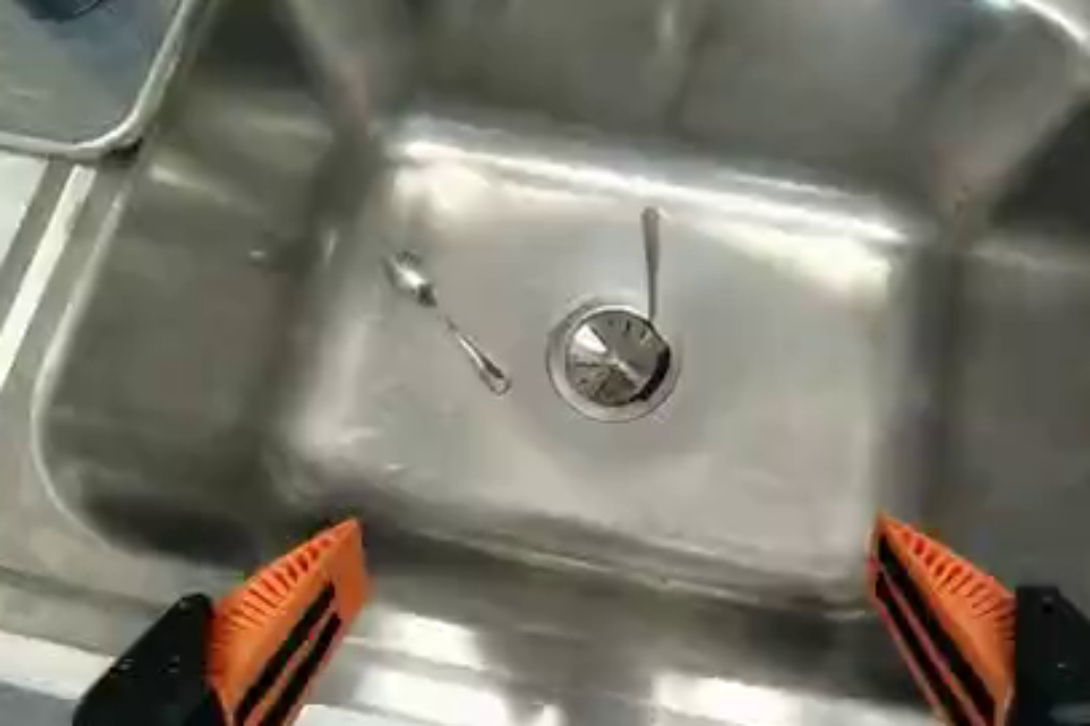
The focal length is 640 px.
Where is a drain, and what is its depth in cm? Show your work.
Location: (614, 363)
Opposite edges: (566, 320), (651, 405)
Apparent size = sqrt((651 - 566)^2 + (405 - 320)^2) = 120 px
Actual size ≈ 8.1 cm
Distance from the camera = focal length * actual size / apparent size = 640 * 8.1 / 120 = 43.2 cm
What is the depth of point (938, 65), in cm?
42.1
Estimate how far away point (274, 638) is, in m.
0.14
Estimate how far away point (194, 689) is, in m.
0.11
